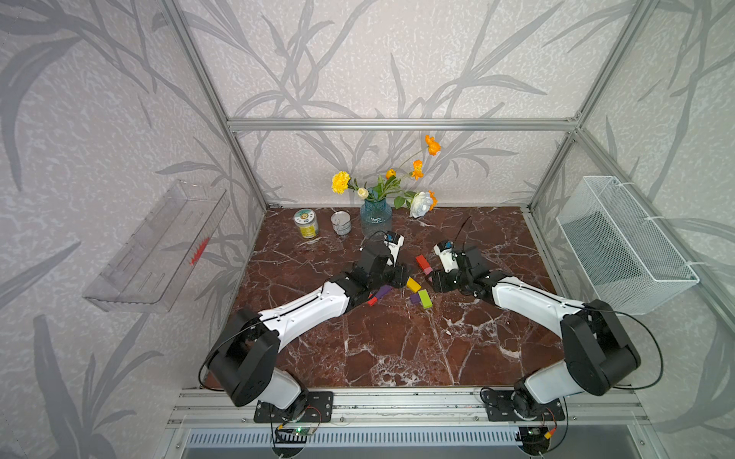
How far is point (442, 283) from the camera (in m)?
0.806
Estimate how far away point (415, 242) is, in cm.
111.0
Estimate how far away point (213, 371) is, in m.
0.451
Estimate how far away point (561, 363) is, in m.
0.523
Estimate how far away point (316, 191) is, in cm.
121.6
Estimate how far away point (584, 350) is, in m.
0.440
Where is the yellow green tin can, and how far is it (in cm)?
(307, 219), 107.0 cm
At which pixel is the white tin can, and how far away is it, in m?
(340, 219), 1.107 m
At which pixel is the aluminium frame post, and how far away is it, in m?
(246, 168), 1.080 m
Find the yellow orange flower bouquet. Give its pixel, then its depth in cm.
(420, 203), 85.1 cm
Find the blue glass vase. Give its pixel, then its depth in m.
(376, 216), 1.037 m
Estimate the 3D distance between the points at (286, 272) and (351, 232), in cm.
29.1
